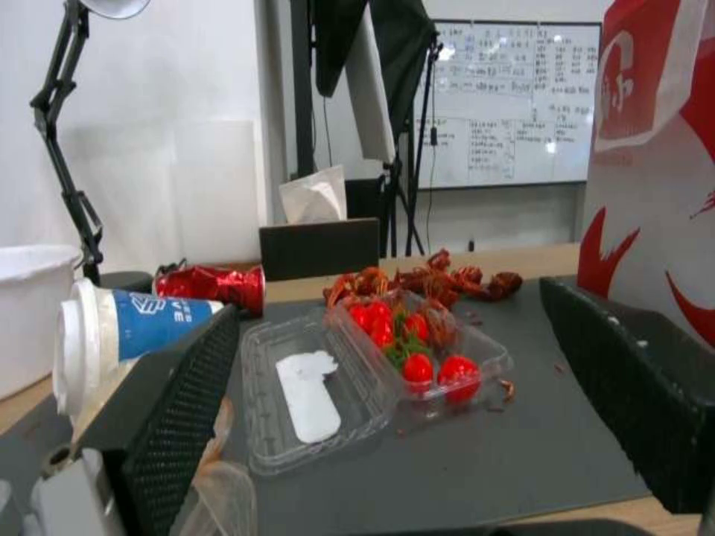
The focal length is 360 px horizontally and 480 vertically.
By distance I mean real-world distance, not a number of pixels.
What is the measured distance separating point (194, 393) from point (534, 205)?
3295 millimetres

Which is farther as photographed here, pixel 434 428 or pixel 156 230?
pixel 156 230

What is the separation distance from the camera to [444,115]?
251.6 cm

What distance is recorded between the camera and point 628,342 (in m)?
0.08

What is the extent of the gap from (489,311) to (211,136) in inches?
21.62

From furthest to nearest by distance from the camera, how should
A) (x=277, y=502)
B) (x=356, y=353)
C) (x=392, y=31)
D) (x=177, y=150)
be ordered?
(x=392, y=31), (x=177, y=150), (x=356, y=353), (x=277, y=502)

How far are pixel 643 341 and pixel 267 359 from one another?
0.34m

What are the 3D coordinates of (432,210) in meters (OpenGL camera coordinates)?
(0.597, 0.349, -2.831)

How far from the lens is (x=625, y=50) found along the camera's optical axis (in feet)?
1.40

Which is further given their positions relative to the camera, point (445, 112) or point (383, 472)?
point (445, 112)

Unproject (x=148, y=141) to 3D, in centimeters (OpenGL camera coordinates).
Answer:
(-41.6, 19.4, -72.6)

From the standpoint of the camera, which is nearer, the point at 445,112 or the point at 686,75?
the point at 686,75

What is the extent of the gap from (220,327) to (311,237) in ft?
1.92

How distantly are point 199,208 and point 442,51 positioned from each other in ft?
7.19

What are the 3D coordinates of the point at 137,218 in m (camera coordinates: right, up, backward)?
(-0.449, 0.080, -0.744)

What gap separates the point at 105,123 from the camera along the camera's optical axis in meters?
0.71

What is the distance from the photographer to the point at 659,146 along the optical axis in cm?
38.9

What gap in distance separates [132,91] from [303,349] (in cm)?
59.6

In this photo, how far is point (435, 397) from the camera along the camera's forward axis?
278 mm

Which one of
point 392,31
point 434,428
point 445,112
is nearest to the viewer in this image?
point 434,428

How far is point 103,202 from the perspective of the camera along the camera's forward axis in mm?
730

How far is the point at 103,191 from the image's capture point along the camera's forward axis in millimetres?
727

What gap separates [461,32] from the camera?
7.992 ft
